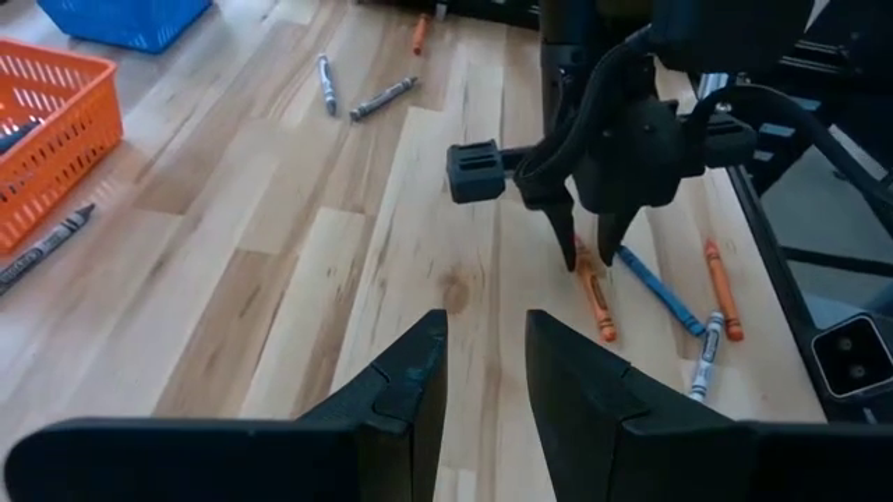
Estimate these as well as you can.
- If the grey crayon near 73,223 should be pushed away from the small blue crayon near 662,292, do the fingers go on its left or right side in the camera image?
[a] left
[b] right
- b
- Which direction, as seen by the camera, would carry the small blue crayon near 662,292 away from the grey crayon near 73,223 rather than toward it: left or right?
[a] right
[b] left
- a
